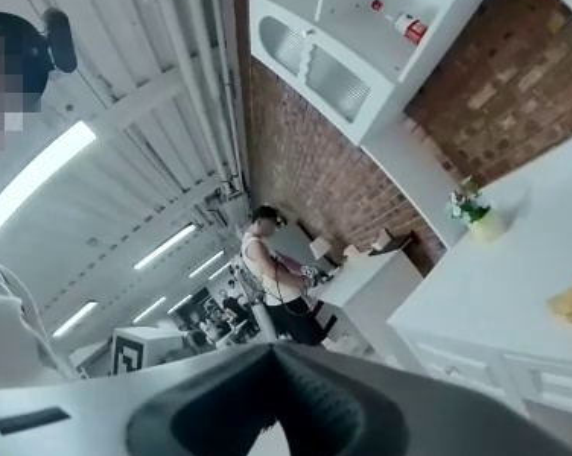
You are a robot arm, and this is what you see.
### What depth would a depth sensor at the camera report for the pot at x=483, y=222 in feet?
1.8

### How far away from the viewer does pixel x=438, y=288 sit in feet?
2.0

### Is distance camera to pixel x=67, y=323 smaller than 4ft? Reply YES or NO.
NO

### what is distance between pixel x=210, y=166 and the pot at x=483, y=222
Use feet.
10.8

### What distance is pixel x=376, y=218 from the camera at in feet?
5.1

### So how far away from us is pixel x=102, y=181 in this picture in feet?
6.5

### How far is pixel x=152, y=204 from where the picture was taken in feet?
9.7

